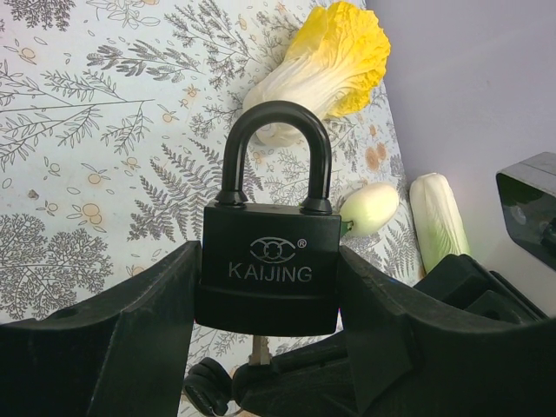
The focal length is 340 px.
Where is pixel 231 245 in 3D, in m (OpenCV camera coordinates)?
(-0.014, 0.012, 0.125)

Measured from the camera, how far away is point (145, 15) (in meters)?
0.31

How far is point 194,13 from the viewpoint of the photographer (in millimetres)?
347

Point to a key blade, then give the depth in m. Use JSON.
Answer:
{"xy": [259, 349], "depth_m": 0.153}

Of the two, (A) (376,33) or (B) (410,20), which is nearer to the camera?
(A) (376,33)

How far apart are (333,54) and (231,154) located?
295mm

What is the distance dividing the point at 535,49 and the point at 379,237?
0.37 m

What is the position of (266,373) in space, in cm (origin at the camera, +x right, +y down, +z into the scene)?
(-0.2, 7.6, 15.9)

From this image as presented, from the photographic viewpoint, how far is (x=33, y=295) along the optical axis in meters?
0.22

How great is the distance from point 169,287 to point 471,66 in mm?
648

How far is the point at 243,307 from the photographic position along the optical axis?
12.5cm

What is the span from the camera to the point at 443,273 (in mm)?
163

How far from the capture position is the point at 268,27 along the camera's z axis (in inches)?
16.73

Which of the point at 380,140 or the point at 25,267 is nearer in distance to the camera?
the point at 25,267

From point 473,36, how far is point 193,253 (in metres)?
0.64

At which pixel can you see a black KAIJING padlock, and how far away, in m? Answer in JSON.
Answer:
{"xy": [269, 261], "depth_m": 0.124}

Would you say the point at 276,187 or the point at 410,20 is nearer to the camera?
the point at 276,187

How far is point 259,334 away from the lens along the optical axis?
12.6 centimetres

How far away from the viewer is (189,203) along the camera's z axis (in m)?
0.31
